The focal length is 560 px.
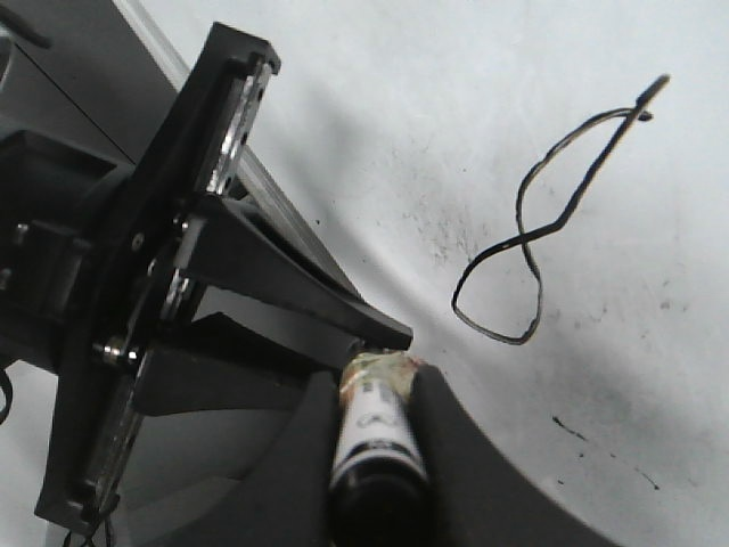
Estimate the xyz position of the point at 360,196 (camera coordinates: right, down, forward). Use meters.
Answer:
(-0.004, -0.030, 0.255)

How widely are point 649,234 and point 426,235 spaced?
0.087 metres

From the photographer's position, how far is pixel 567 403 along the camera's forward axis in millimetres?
195

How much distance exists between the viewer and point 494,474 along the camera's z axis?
7.5 centimetres

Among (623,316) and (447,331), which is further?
(447,331)

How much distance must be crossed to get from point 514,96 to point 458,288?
0.246 feet

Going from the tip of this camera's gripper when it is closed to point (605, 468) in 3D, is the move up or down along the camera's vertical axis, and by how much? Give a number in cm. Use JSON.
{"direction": "down", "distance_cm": 3.8}

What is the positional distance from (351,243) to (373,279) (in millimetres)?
21

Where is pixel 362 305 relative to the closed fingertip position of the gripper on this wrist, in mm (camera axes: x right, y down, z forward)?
(-3, -19, 50)

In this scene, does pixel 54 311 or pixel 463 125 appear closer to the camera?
pixel 54 311

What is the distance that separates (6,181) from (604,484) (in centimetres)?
20.7

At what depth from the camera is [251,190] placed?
322 millimetres

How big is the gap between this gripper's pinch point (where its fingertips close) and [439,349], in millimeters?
123

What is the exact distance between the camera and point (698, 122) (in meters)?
0.148

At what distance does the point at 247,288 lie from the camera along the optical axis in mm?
157

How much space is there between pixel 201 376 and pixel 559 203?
0.406ft

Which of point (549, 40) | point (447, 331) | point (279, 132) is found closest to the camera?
point (549, 40)

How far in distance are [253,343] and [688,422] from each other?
0.436ft

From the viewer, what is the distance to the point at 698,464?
0.166 metres

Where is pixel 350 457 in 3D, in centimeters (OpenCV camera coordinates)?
(-0.3, 2.8, 7.9)

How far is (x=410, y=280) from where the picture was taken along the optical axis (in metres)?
0.240

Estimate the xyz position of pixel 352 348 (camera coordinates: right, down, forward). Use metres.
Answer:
(-0.005, 0.026, 0.165)

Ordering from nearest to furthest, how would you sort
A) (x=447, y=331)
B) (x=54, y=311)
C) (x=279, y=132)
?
(x=54, y=311) → (x=447, y=331) → (x=279, y=132)

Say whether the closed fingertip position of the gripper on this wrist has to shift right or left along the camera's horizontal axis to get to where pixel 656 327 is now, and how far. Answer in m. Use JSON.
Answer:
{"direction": "right", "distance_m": 0.085}

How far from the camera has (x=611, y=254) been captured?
0.173 meters

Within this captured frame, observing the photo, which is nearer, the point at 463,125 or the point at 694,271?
the point at 694,271

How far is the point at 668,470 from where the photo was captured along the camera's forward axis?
17.3cm
